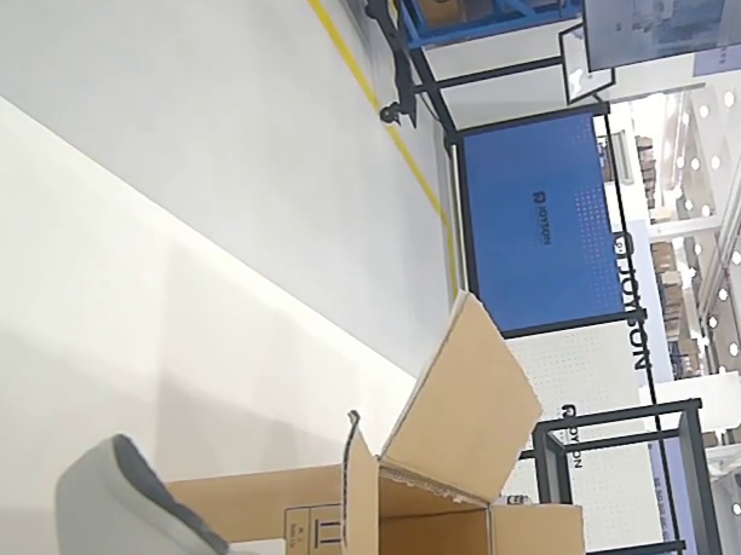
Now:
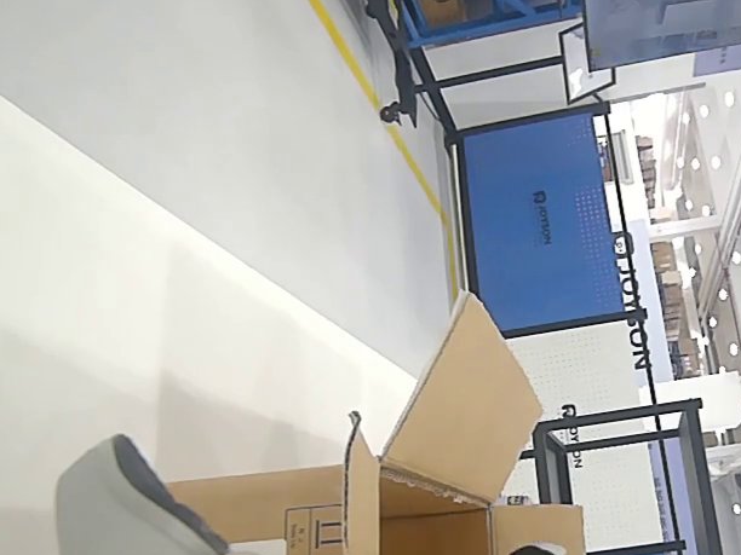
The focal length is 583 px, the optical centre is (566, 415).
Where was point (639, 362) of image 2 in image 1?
[639, 362]
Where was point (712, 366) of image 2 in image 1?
[712, 367]
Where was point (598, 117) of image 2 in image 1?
[598, 118]
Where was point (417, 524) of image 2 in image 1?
[416, 523]
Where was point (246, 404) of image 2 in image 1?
[245, 404]
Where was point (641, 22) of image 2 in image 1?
[640, 22]
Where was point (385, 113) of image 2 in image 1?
[385, 113]
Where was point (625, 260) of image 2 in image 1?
[625, 260]
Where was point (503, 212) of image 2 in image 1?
[502, 212]
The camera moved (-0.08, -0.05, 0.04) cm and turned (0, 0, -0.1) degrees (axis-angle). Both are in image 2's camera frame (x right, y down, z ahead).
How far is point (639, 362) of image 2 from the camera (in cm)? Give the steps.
Match in image 1: (639, 362)
Lens distortion: small
Corrected for the turn = (639, 362) rotated by (0, 0, 0.1) degrees = (639, 362)
Disparity in x = 639 - 639 = 0 px, too small to triangulate
Depth: about 345.3 cm
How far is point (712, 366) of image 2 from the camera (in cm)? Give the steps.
Match in image 1: (712, 367)
Lens distortion: small
Corrected for the turn = (712, 367) rotated by (0, 0, 0.1) degrees = (712, 367)
Disparity in y = 367 - 366 = 1 px, too small to triangulate
Depth: about 623.8 cm
